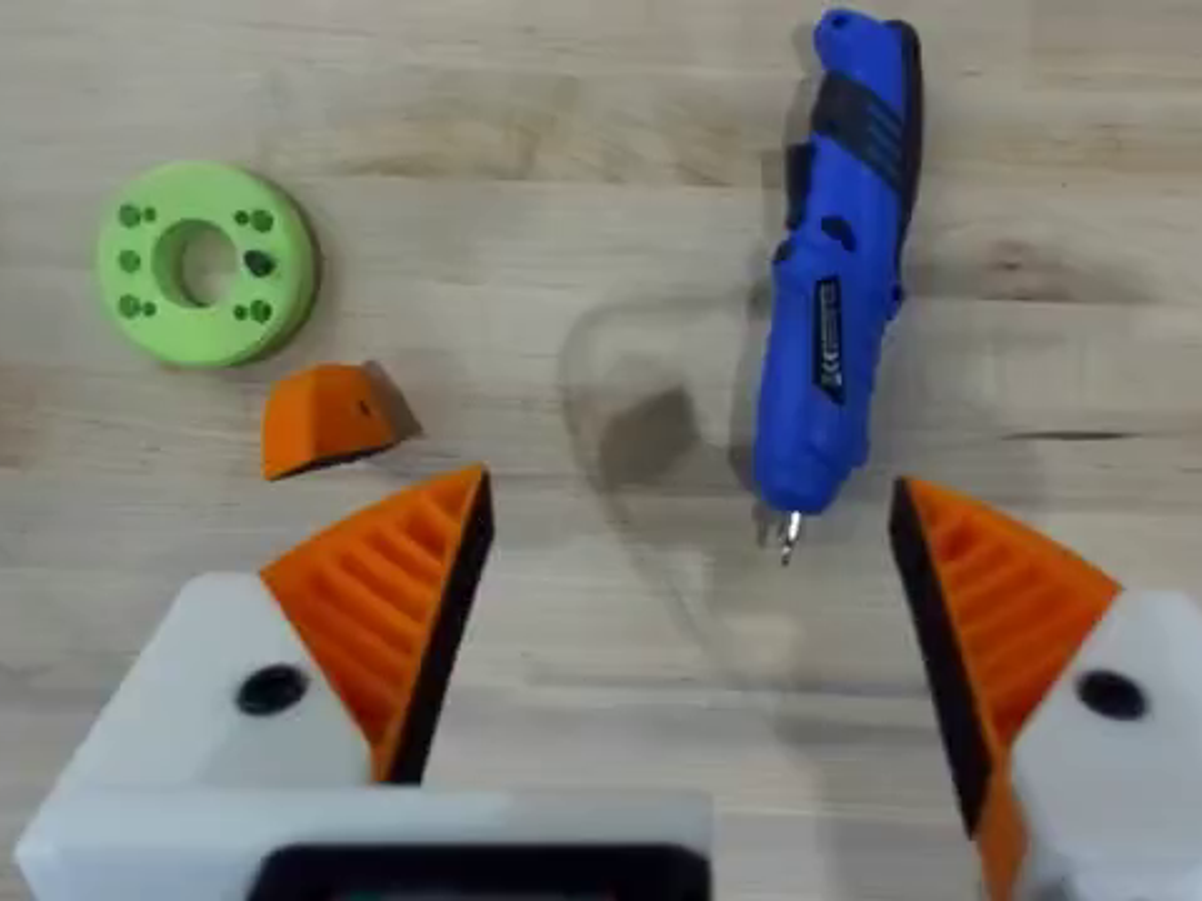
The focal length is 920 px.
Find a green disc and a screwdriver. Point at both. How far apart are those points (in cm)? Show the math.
Green disc: pixel (186, 198), depth: about 39.0 cm
Screwdriver: pixel (852, 166), depth: about 36.5 cm
Gap across the image: about 27.9 cm
Depth gap = 39.0 - 36.5 = 2.5 cm
Straight-line distance = sqrt(gap across the image^2 + depth gap^2) = sqrt(27.9^2 + 2.5^2) = 28.0 cm
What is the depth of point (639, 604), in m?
0.419
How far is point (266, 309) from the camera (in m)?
0.400
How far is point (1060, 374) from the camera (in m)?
0.406
